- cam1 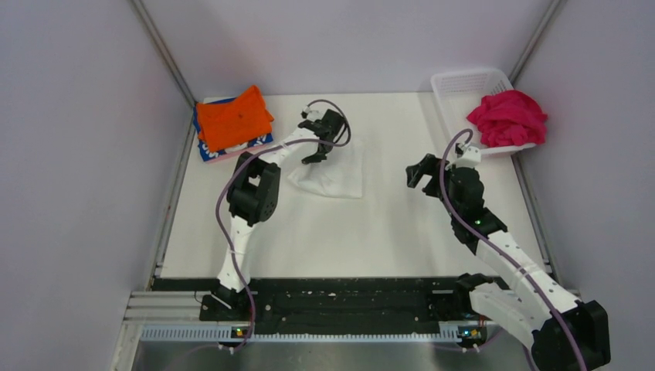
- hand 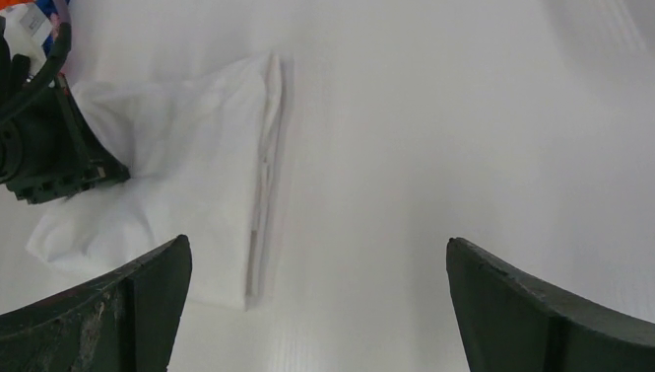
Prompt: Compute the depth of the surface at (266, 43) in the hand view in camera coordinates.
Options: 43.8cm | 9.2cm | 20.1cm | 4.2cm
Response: 43.8cm

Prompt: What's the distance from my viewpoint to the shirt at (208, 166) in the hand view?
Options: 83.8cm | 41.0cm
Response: 41.0cm

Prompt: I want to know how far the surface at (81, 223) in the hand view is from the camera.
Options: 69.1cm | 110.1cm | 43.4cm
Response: 43.4cm

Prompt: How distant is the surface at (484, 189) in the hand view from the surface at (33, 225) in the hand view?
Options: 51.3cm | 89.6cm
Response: 51.3cm

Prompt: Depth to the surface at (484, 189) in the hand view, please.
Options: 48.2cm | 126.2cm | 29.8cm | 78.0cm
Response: 29.8cm

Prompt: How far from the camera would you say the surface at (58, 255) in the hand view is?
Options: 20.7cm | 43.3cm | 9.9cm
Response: 43.3cm

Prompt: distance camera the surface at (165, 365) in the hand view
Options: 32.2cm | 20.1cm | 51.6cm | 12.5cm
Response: 12.5cm

